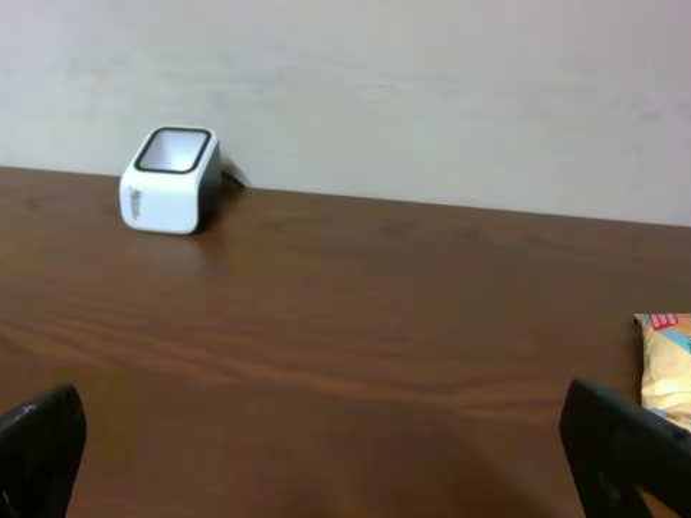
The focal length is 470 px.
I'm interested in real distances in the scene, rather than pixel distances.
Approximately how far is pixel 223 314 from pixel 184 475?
14.4 centimetres

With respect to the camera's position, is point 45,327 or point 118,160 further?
point 118,160

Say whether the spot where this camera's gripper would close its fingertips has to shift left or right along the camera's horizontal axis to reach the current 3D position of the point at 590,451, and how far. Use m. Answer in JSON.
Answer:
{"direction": "right", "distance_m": 0.051}

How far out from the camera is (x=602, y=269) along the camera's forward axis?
1.576ft

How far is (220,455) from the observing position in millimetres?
269

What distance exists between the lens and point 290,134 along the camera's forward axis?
1.790 feet

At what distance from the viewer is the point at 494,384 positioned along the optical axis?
335 mm

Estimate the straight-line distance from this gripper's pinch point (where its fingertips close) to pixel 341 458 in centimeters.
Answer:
20.0

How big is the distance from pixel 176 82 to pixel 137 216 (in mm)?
174

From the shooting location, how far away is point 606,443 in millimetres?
84

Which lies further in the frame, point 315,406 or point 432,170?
point 432,170

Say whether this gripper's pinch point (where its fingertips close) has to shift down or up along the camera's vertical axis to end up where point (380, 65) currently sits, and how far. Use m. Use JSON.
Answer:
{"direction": "up", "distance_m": 0.240}

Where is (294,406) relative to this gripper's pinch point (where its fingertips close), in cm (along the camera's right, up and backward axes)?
(-2.8, -6.2, -21.0)

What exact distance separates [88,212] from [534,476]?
19.61 inches

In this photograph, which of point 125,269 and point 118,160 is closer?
point 125,269

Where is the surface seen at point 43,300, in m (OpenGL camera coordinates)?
(-0.255, -0.035, -0.377)

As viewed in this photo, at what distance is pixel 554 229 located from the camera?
1.810 feet

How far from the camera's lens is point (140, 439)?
0.898 ft

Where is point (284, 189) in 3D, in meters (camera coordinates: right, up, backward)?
(-0.078, 0.088, -0.585)

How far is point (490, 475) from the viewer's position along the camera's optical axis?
0.275 m

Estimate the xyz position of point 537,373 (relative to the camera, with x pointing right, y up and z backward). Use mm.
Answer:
(139, -83, -348)

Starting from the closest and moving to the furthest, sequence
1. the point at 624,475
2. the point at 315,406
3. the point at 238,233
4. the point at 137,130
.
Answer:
the point at 624,475 → the point at 315,406 → the point at 238,233 → the point at 137,130

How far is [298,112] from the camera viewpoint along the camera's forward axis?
1.744ft

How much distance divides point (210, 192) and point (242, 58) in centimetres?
15.3

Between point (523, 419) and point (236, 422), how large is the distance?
18.5 centimetres

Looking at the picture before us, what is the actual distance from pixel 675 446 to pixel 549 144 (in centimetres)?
53.6

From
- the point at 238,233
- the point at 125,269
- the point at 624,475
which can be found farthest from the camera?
the point at 238,233
